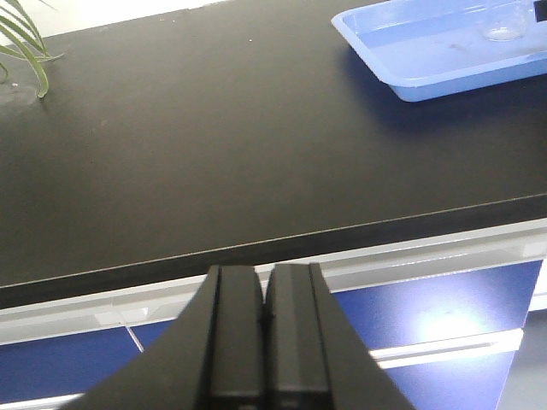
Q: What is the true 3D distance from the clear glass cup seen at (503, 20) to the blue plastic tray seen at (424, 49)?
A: 12.1 centimetres
